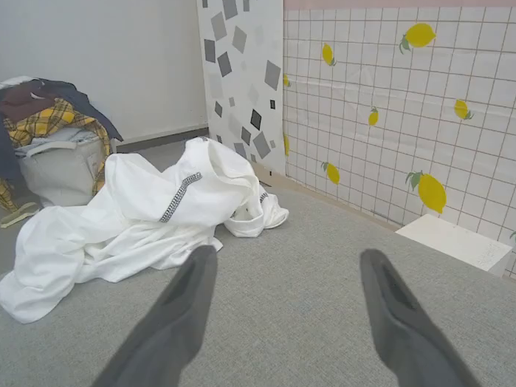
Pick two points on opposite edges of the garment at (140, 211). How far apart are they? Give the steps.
True span ≈ 27.1 cm
Endpoints: (15, 260), (252, 169)
Span in pixels = √((252 − 15)² + (260 − 169)²) = 254 px
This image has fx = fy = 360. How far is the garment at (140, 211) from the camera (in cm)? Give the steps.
Distance = focal length × true span ÷ span in pixels = 360 × 27.1 ÷ 254 = 38.4 cm
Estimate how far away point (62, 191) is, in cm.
134.2
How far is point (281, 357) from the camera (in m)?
0.290
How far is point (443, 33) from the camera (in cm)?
79.4
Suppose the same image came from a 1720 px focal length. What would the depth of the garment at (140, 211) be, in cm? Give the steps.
Distance = focal length × true span ÷ span in pixels = 1720 × 27.1 ÷ 254 = 183.5 cm
